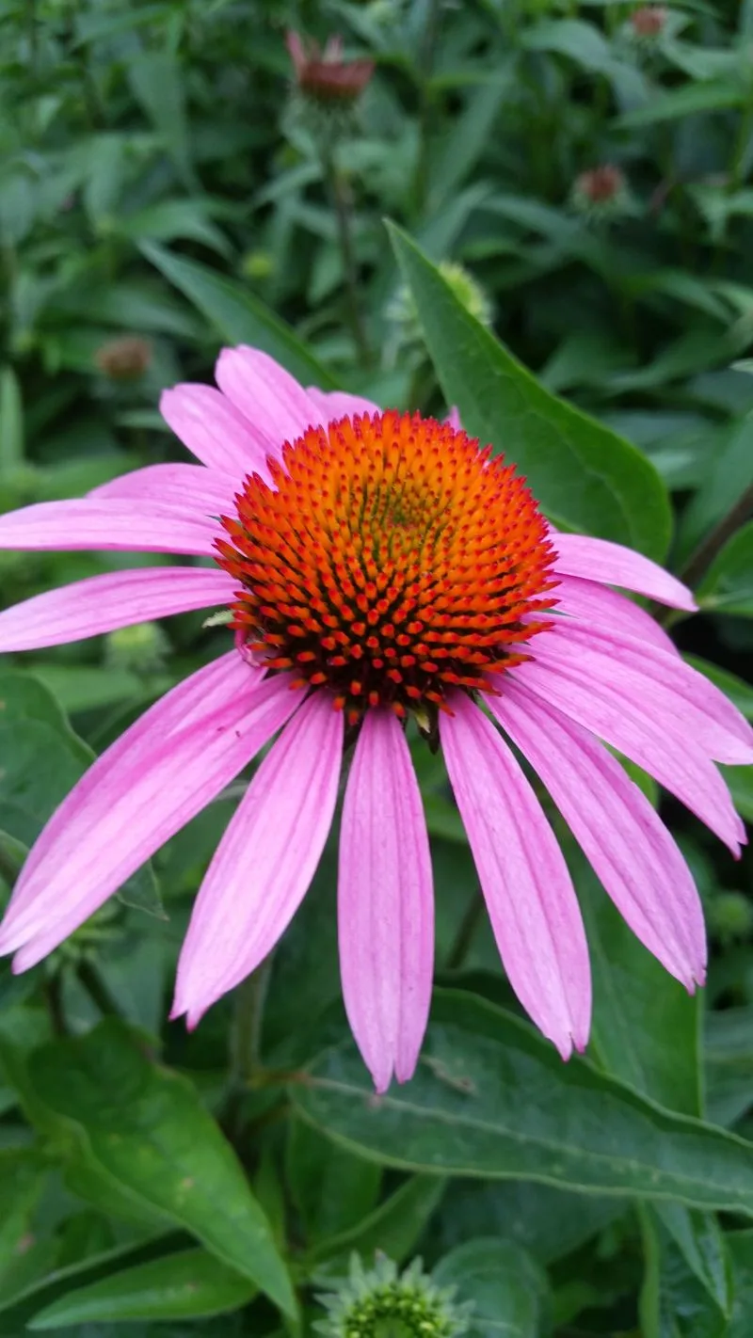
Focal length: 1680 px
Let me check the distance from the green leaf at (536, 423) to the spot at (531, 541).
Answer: 3.3 cm
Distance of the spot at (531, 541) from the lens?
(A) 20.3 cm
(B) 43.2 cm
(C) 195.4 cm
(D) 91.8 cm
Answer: (A) 20.3 cm
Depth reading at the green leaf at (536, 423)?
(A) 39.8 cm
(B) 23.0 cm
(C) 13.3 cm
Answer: (B) 23.0 cm
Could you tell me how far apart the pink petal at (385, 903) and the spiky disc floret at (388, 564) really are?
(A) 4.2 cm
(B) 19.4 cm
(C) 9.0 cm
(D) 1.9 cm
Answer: (A) 4.2 cm
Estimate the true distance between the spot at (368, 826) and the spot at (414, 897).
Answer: 1.0 cm
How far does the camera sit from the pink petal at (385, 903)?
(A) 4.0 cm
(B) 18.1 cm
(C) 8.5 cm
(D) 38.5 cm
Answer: (B) 18.1 cm
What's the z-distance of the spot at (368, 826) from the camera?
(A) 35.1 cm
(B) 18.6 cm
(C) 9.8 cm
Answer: (B) 18.6 cm
